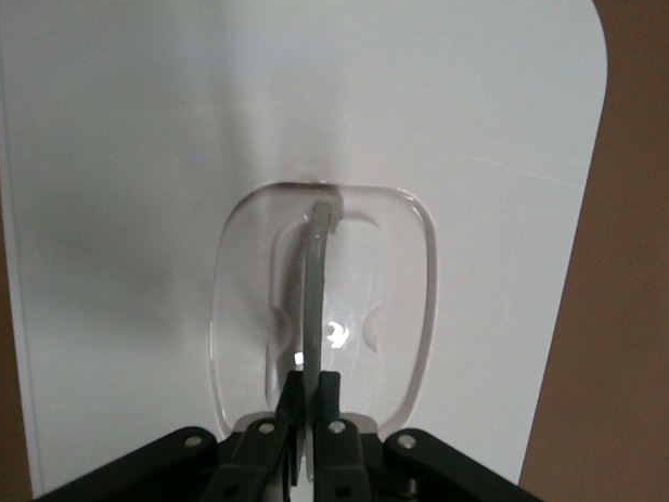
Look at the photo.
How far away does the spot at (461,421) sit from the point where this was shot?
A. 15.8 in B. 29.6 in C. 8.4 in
C
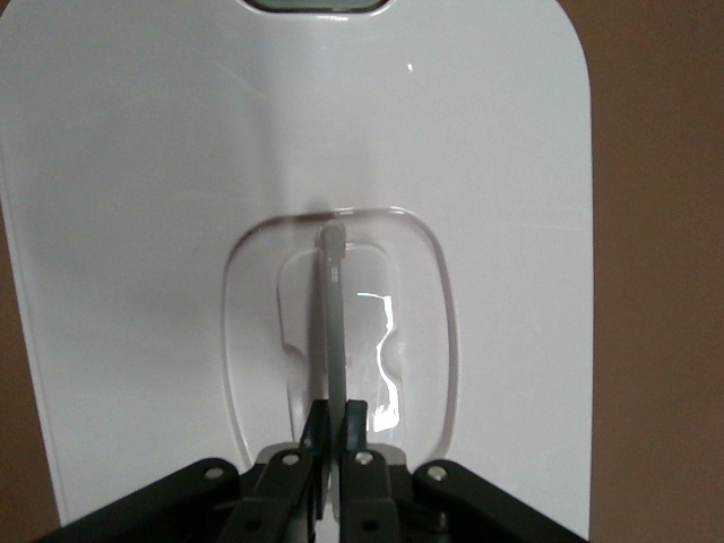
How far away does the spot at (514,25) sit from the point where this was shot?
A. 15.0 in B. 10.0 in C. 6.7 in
C
